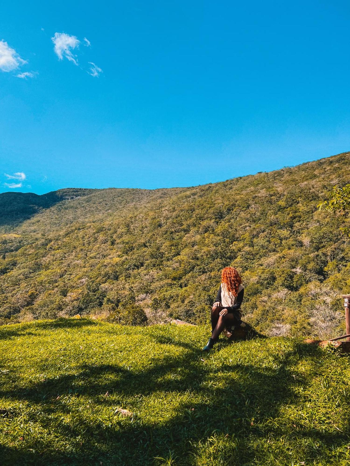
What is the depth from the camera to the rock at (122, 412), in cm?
337.1
